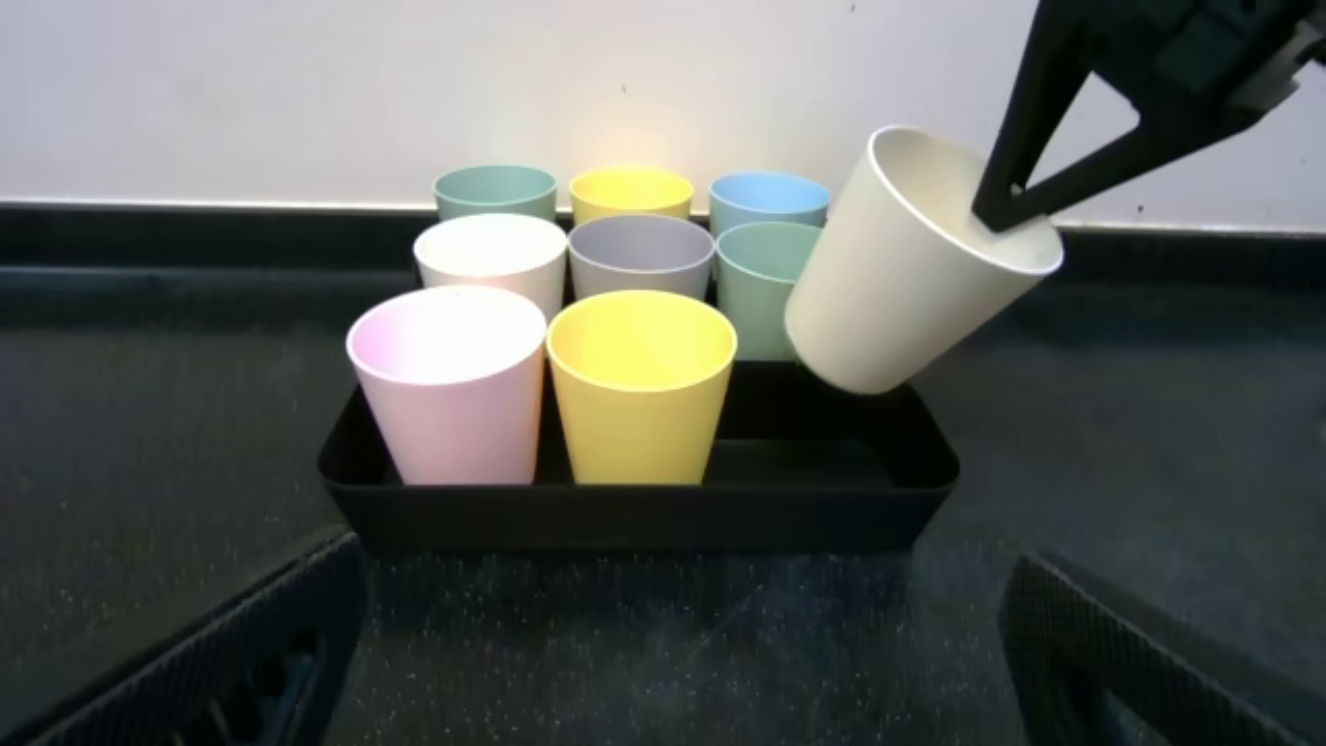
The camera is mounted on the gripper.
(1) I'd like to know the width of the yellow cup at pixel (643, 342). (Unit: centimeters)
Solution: 6.3 cm, roughly.
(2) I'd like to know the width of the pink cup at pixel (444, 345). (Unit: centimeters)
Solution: 6.4 cm, roughly.
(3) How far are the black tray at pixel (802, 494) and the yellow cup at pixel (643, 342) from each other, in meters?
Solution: Close to 0.094 m.
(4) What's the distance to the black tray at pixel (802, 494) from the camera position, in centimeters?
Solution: It's roughly 25.9 cm from the lens.
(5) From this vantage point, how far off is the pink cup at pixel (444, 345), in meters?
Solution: 0.286 m.
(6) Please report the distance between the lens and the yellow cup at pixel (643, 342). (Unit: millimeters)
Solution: I'd estimate 297 mm.
